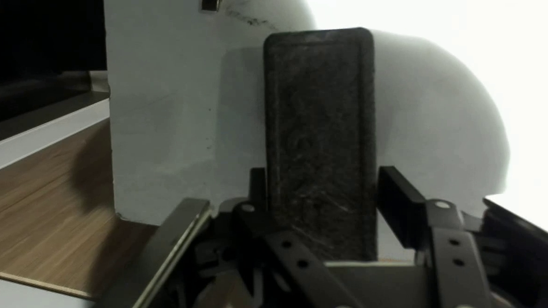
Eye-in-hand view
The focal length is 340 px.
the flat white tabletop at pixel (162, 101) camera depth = 215 mm.
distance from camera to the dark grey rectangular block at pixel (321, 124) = 152 mm.
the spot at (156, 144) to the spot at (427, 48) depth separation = 48 mm.
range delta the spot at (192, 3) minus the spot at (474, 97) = 26 mm.
